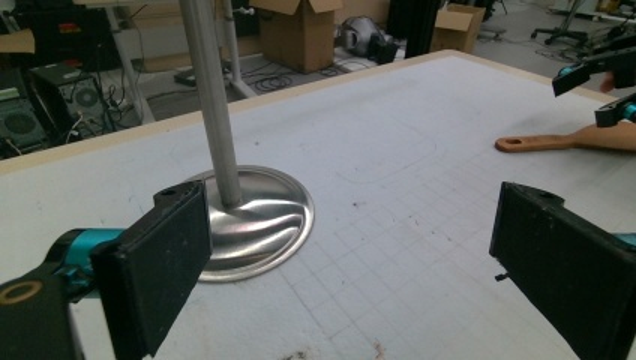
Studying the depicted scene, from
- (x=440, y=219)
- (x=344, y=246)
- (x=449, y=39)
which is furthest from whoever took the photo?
(x=449, y=39)

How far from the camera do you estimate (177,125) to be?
1.438 feet

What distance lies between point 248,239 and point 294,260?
0.143ft

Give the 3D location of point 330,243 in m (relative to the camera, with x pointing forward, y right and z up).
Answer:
(0.278, 0.010, -0.054)

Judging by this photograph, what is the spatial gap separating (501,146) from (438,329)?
26.6 cm

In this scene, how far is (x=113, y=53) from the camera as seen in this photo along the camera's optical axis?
221.6 centimetres

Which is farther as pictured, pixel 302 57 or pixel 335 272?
pixel 302 57

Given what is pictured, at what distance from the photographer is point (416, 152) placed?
0.393 m

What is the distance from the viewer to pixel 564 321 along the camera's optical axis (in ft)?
0.223

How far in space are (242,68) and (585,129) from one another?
2.255 metres

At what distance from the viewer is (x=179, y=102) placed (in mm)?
1906

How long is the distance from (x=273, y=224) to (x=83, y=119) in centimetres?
151.0

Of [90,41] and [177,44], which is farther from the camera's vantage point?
[90,41]

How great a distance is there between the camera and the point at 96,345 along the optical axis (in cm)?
20.7

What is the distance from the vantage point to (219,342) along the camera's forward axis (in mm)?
210

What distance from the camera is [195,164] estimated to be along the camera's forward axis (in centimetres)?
36.6

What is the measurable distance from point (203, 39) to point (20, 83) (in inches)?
61.53

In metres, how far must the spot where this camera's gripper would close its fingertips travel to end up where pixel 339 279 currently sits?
0.153

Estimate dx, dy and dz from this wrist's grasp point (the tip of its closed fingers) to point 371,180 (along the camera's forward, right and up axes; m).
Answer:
(0.234, 0.047, 0.007)

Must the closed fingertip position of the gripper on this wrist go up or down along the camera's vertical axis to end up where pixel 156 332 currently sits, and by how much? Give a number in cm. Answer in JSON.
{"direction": "down", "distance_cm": 2.3}

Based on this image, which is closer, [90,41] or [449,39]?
[90,41]

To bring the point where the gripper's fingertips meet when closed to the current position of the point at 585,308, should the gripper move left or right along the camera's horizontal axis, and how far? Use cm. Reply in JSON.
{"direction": "right", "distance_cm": 4.2}

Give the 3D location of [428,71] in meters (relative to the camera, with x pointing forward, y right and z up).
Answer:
(0.617, 0.209, 0.207)

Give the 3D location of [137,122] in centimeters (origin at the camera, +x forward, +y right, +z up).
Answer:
(168.9, -94.5, 30.1)

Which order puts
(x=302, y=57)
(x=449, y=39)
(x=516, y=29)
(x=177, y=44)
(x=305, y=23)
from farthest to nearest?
(x=516, y=29)
(x=449, y=39)
(x=302, y=57)
(x=305, y=23)
(x=177, y=44)

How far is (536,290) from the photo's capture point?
0.076 m

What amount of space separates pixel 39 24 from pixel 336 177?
259.5cm
